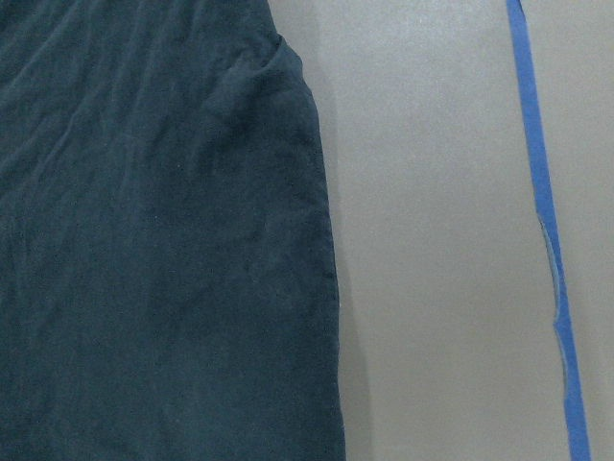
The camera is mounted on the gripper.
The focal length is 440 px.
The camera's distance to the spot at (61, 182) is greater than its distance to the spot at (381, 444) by 44 millimeters.
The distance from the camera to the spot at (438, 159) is 263 millimeters.
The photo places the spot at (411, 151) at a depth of 267 millimeters.
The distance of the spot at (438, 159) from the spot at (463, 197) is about 27 millimeters.
